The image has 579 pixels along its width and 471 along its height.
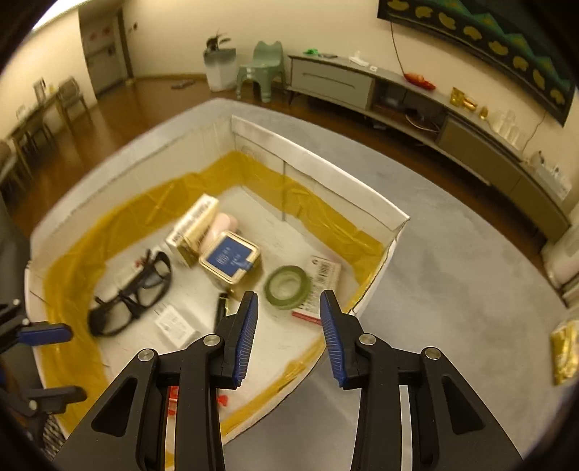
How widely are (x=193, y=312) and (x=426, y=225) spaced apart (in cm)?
35.0

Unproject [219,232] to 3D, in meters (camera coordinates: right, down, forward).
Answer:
(-0.073, -0.008, 0.236)

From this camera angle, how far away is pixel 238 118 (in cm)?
22.4

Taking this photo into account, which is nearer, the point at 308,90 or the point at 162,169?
the point at 162,169

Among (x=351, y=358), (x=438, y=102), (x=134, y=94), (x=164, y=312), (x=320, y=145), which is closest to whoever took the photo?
(x=351, y=358)

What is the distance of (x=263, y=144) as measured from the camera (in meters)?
0.222

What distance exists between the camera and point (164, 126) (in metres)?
0.483

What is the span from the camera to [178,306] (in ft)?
0.743

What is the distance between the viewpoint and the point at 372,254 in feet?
0.686

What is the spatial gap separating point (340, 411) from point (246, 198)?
0.971ft

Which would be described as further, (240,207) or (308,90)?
(308,90)

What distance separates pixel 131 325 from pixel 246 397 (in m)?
0.158

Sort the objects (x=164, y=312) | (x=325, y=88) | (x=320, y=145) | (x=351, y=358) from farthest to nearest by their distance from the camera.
(x=325, y=88)
(x=320, y=145)
(x=164, y=312)
(x=351, y=358)

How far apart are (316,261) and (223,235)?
111 millimetres

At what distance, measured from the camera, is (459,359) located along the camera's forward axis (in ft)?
0.611

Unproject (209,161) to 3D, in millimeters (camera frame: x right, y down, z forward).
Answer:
(-92, -94, 245)

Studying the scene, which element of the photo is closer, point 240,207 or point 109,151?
point 240,207

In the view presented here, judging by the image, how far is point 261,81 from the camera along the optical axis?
1461 mm

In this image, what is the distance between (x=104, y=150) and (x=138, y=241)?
1.961 meters

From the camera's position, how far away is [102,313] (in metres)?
0.190

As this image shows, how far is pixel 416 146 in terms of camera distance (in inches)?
51.06

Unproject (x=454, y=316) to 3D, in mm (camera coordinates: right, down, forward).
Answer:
(221, 101, 220)

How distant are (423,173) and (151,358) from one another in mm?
1454
